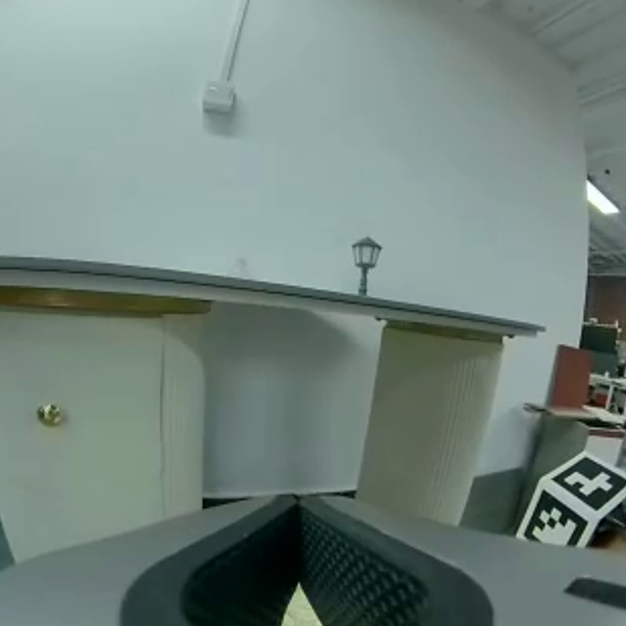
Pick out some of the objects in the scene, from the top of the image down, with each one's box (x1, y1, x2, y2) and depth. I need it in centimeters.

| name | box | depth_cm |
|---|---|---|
| white wall socket box | [203, 81, 237, 113] | 72.4 |
| small black lantern | [353, 237, 383, 296] | 78.9 |

